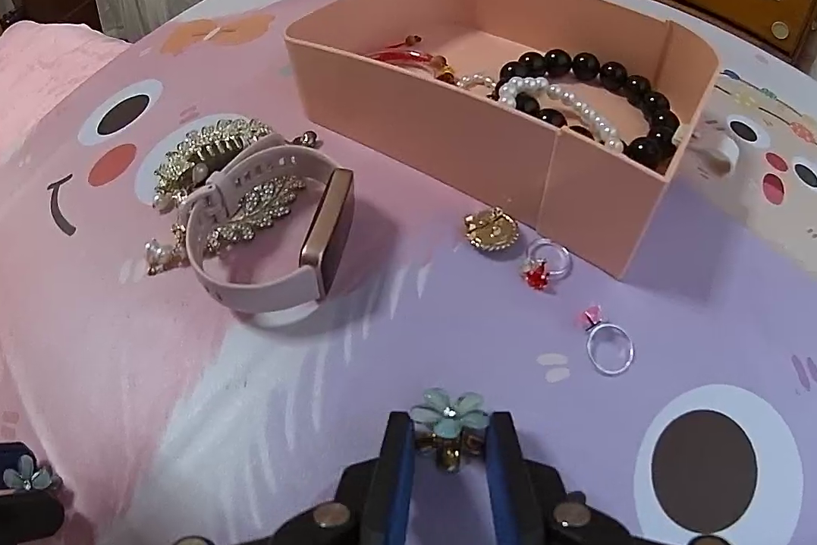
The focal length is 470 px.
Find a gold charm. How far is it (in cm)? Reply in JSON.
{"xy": [491, 228], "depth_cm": 16.7}
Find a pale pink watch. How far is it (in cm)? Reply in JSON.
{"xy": [267, 159], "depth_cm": 16.4}
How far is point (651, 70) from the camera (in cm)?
20.9
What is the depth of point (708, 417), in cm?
13.3
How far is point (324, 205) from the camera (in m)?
0.146
